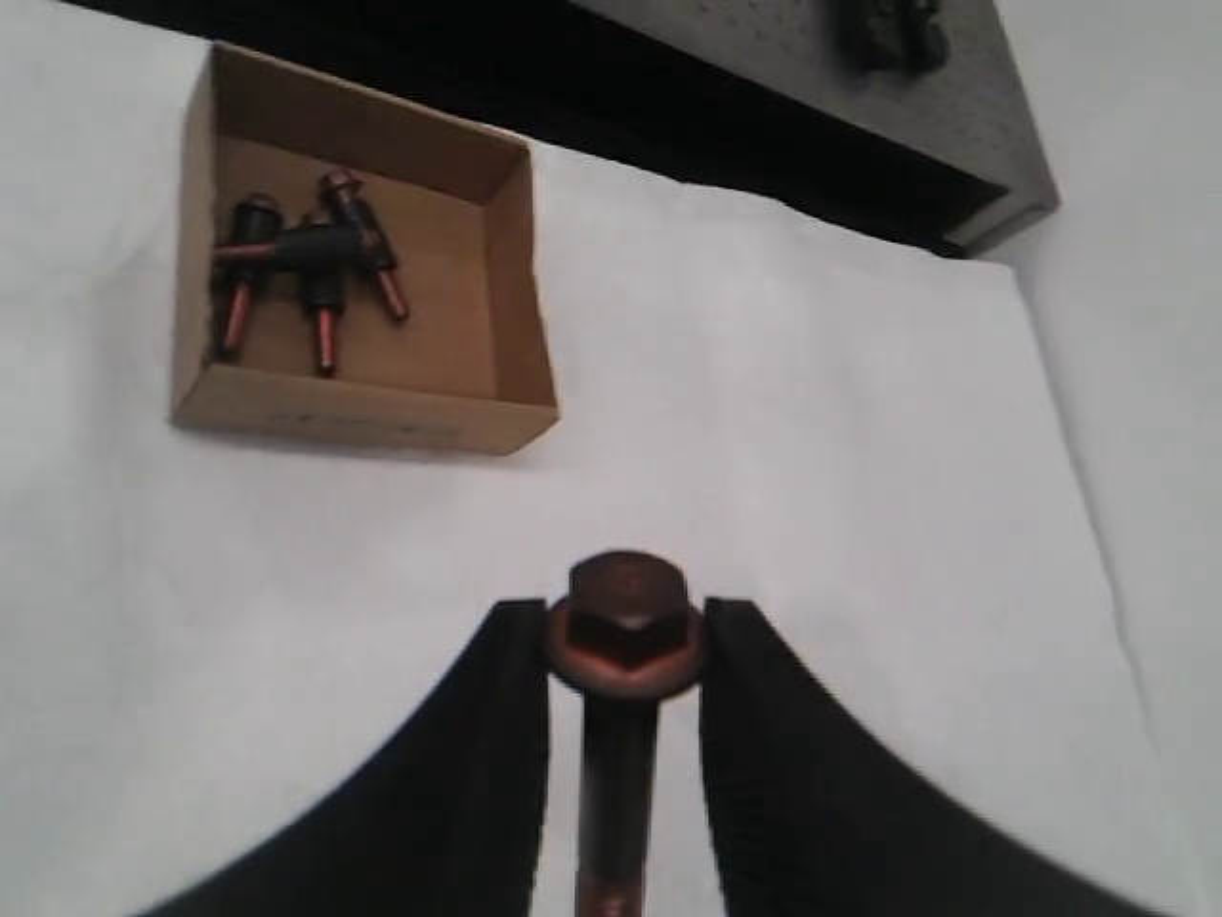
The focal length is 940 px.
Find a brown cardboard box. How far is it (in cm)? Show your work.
Location: (455, 377)
Edge pixels: (180, 236), (531, 262)
Apparent span = √((531 − 180)² + (262 − 236)²) = 352 px
Actual span ≈ 15.2 cm
Distance from the camera = focal length × actual span ÷ apparent span = 940 × 15.2 ÷ 352 = 40.6 cm
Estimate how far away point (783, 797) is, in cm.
7.4
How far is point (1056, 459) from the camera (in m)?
0.747
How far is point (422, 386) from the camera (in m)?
0.431
